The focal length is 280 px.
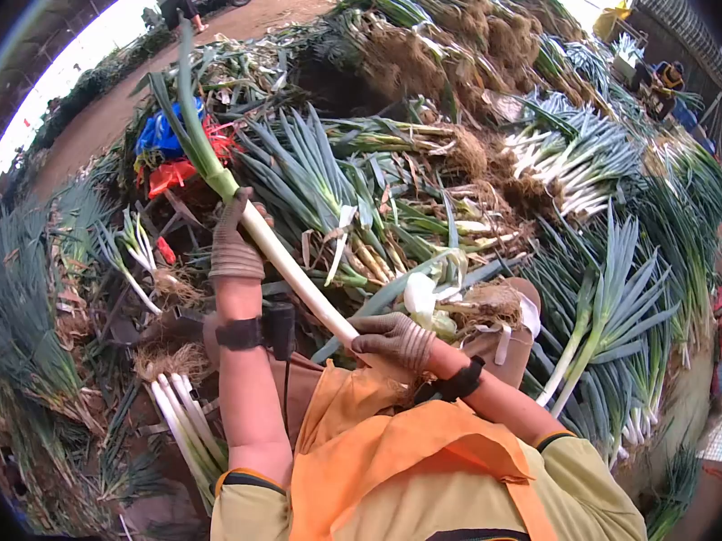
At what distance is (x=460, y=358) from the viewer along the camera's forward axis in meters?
0.34

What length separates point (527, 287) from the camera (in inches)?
20.21

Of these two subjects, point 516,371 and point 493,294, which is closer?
point 516,371

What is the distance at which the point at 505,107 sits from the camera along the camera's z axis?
1.24 meters

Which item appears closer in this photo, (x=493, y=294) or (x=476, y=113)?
(x=493, y=294)

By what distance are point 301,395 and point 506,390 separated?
33.6cm

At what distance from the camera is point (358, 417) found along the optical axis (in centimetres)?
38.2

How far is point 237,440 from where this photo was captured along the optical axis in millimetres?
261

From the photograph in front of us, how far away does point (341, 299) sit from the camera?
0.77m

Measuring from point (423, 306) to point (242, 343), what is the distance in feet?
1.13

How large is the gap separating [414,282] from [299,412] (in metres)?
0.34

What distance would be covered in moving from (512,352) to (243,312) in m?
0.46

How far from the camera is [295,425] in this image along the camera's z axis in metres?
0.41

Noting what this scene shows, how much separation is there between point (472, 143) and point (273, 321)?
3.256ft

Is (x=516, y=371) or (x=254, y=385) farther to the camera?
(x=516, y=371)

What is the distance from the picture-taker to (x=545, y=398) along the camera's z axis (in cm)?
49.2

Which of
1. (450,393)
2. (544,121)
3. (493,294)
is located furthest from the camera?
(544,121)

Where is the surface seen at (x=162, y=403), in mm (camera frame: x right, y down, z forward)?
(-596, 392, 603)

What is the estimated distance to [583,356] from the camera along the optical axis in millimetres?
511

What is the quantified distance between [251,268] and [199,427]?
0.65 metres

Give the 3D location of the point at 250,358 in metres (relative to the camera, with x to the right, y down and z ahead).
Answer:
(-0.129, 0.103, 0.296)

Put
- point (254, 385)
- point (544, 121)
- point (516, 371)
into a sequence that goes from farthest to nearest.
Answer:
point (544, 121)
point (516, 371)
point (254, 385)

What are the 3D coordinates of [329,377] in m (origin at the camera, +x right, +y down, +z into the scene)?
(-0.057, 0.190, 0.471)
